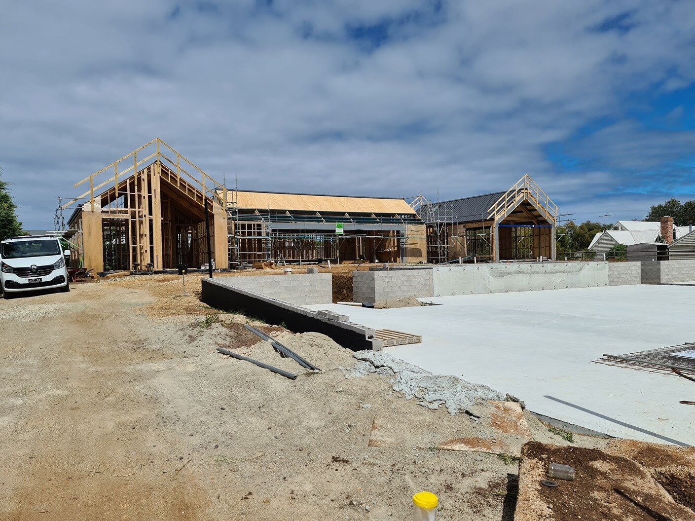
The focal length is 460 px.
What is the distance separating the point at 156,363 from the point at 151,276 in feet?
49.6

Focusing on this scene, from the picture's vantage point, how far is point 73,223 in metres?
27.7

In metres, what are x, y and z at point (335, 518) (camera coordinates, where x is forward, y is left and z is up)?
(3.15, 0.08, -1.76)

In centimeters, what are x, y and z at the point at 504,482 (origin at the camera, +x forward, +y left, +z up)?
(345, -118, -166)

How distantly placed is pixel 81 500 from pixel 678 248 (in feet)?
145

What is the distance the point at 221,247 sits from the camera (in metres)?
25.0

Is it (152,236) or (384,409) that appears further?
(152,236)

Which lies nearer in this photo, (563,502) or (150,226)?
(563,502)

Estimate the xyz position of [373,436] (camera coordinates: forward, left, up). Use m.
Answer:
(4.28, -0.24, -1.64)

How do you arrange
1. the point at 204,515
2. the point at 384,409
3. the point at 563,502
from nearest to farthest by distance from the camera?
the point at 563,502 → the point at 204,515 → the point at 384,409

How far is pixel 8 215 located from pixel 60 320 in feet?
83.3

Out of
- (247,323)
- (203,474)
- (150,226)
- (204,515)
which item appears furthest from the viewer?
(150,226)

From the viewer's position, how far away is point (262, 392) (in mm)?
5685

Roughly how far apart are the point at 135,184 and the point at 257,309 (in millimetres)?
15196

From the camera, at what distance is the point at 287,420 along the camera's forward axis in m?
4.85

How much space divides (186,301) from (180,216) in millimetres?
17227

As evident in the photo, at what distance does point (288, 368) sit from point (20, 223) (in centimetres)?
3763

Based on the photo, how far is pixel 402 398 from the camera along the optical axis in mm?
5073

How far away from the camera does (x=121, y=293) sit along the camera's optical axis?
1574 cm

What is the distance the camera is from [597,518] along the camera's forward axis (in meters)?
2.55

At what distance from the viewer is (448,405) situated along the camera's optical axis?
473cm

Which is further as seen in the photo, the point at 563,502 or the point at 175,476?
the point at 175,476

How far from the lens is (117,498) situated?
3.47m
